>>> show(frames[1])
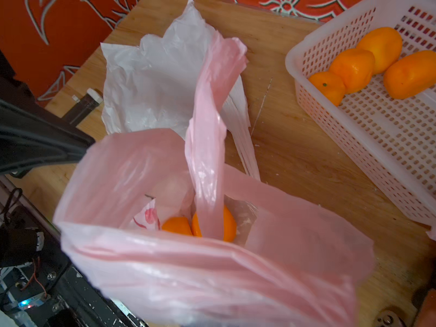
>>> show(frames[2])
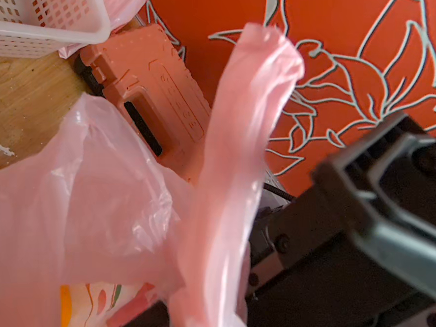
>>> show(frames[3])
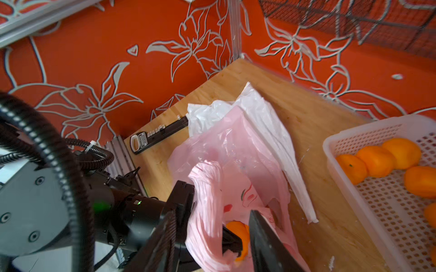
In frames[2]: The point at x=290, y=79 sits 108 millimetres from the camera.
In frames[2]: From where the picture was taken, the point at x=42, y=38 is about 312 millimetres away.
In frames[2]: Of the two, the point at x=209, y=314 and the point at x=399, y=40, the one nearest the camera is the point at x=209, y=314.
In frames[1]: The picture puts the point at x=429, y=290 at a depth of 252 millimetres.
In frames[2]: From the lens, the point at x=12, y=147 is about 352 millimetres away.
